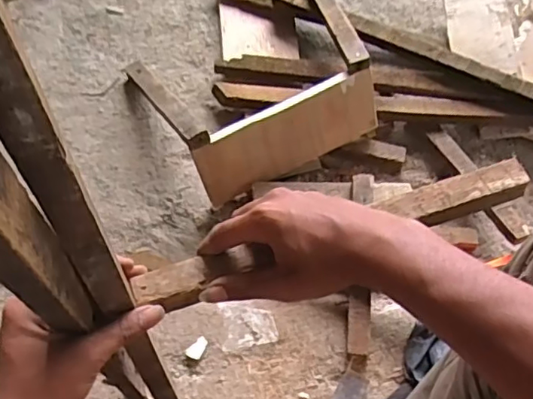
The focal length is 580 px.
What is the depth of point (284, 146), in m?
0.835
